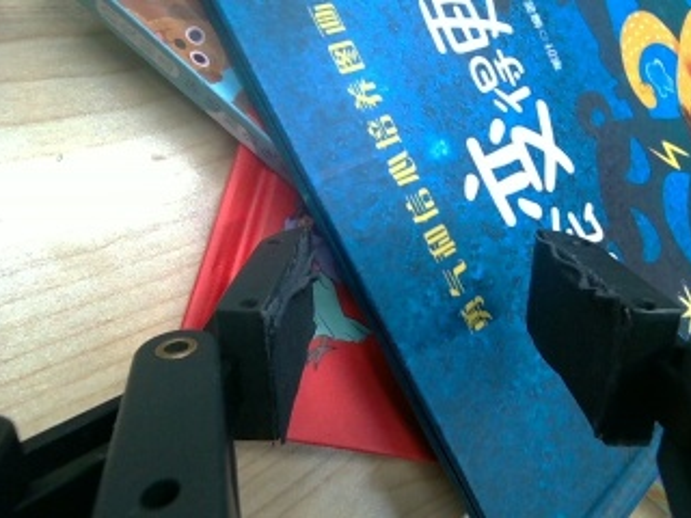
Which lies at a shorter distance from the camera: point (616, 115) or point (348, 206)?
Answer:
point (348, 206)
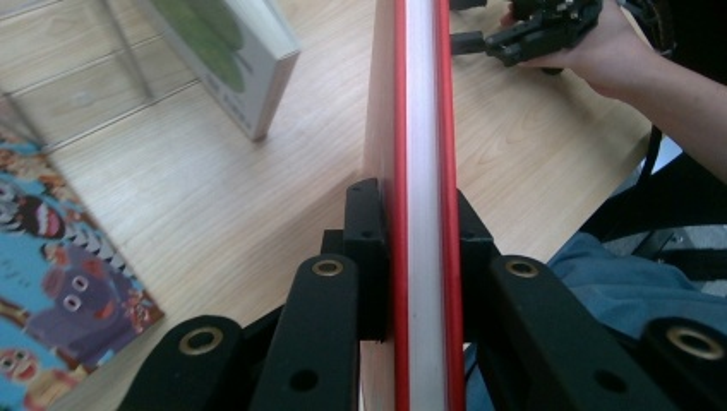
Which lies at a shorter distance from the camera: the red book located at (420, 103) or the green-covered book located at (232, 52)?
Answer:
the red book
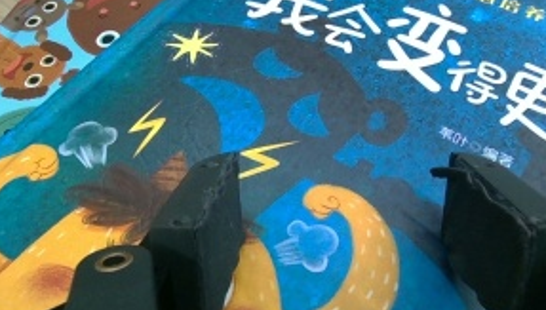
Which lies at a shorter distance from the camera: point (419, 206) or point (236, 75)?
Answer:
point (419, 206)
